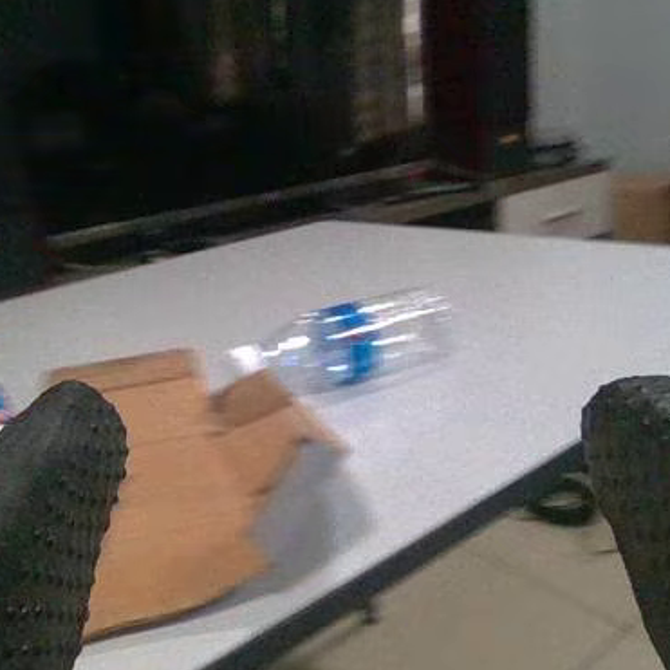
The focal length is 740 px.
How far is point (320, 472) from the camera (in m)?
0.29
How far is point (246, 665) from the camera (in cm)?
27.9
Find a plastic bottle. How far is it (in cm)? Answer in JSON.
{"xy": [358, 340], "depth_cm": 48.0}
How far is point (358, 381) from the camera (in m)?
0.49
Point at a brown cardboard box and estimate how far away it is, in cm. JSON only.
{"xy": [210, 457], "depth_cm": 41.5}
